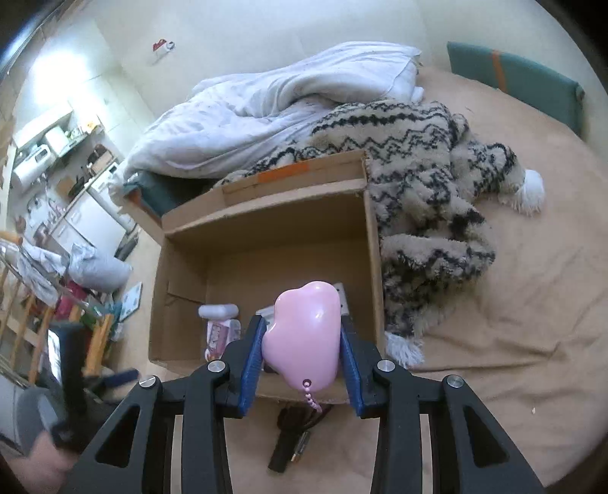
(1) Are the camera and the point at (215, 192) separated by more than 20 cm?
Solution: yes
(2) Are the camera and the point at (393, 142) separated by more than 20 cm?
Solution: yes
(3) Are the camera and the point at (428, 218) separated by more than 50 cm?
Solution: no
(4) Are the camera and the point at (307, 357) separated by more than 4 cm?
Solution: yes
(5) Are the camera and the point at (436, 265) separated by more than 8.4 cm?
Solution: yes
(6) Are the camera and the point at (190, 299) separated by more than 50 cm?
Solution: no
